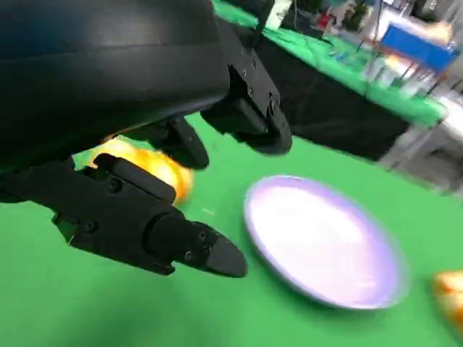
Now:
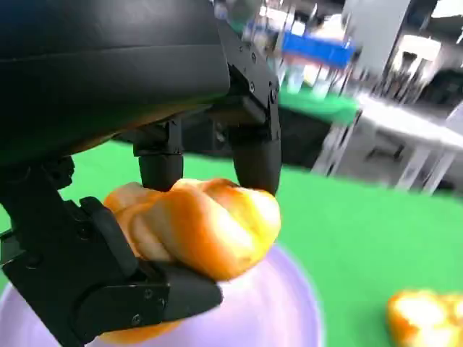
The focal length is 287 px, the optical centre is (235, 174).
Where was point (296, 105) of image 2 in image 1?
[382, 101]
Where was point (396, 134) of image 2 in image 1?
out of view
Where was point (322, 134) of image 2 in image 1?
[397, 133]
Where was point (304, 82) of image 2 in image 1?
[395, 79]
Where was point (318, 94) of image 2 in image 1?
[405, 94]
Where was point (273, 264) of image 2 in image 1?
[367, 232]
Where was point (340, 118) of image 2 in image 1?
[420, 121]
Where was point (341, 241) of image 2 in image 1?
[406, 229]
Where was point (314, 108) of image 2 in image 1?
[397, 107]
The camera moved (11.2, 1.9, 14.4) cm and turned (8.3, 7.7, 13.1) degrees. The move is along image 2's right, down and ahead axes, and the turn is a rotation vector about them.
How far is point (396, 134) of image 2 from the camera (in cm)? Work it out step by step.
In image 1: out of view, so can't triangulate
Depth by eye ≈ 91.6 cm
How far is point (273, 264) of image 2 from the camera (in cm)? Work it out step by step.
In image 1: (367, 232)
Lens distortion: small
With the camera's turn undone = (367, 232) rotated by (-8.3, -7.7, -13.1) degrees = (340, 245)
Parallax in x = 340 - 273 = 67 px
Pixels from centre = 340 - 235 = 105 px
Depth = (focal length * move right - pixels from centre * move ahead) / parallax = (287 * 11.2 - 105 * 14.4) / 67 = (3214.4 - 1512) / 67 = 1702.4 / 67 = 25.4 cm
